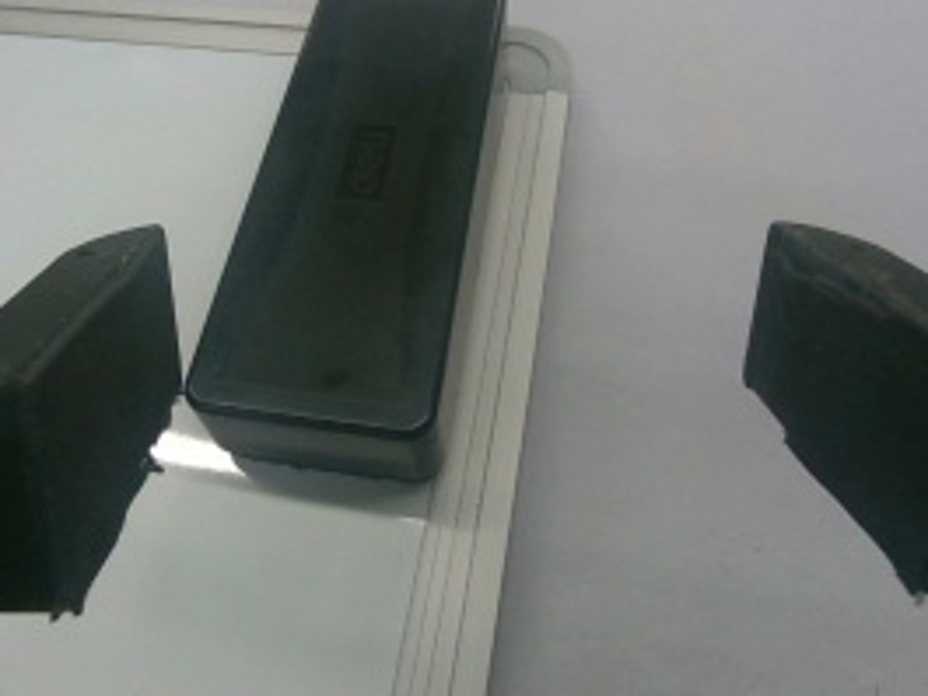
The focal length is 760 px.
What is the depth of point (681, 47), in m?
0.236
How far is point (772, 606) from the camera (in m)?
0.152
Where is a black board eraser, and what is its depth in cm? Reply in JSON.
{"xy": [323, 344], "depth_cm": 15.1}
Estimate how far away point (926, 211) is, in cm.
19.8
